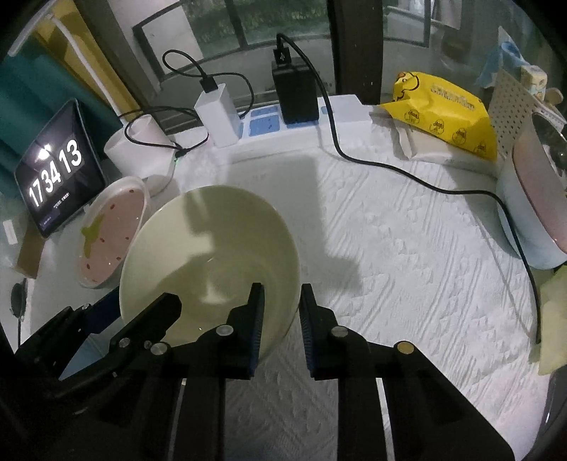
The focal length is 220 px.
the pink strawberry-pattern plate at [106, 241]/the surface at [100, 184] farther from lens = The surface at [100, 184]
the power strip at [340, 117] distance from lens = 20.5 centimetres
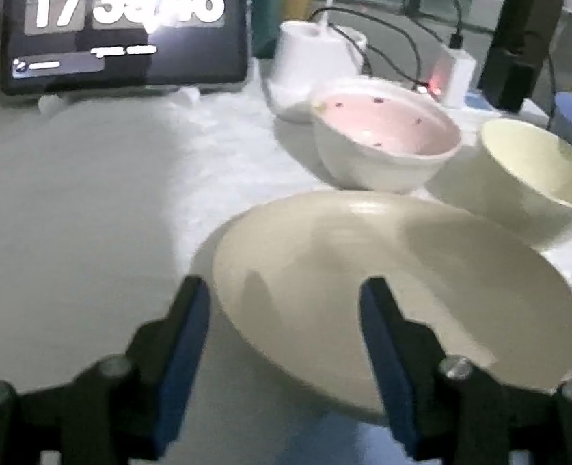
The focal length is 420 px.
the tablet clock at [128, 10]/the cream plate at [393, 263] farther from lens = The tablet clock
the surface at [213, 39] distance from lens = 36.3 centimetres
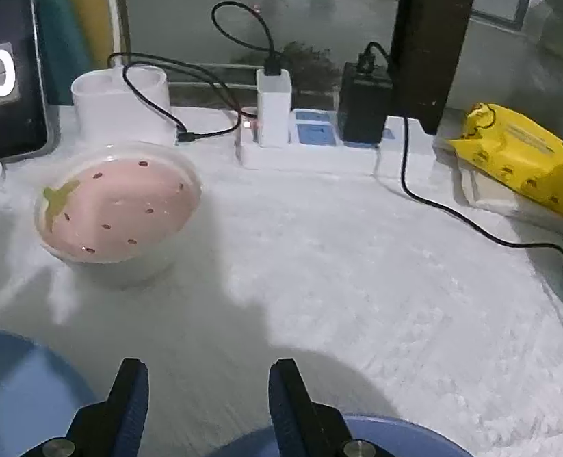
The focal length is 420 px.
the power strip at [317, 141]/the surface at [443, 117] farther from lens = The surface at [443, 117]
the pink strawberry bowl at [118, 213] distance from lens = 31.9 centimetres
